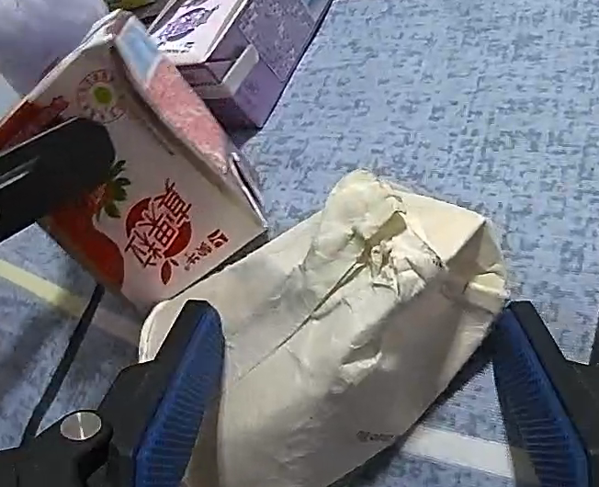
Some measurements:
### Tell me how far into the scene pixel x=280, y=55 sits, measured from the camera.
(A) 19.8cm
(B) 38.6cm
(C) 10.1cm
A

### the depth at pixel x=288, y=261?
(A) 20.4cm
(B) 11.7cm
B

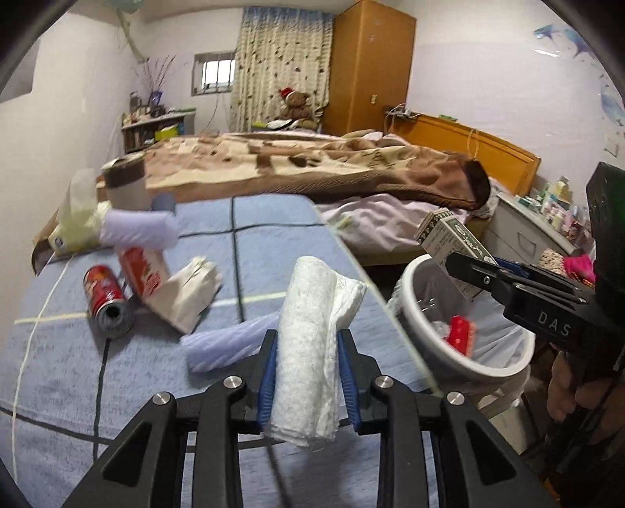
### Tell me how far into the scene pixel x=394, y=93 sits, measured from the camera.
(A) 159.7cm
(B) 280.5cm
A

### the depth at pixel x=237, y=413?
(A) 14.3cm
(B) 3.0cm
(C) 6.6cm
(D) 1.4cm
C

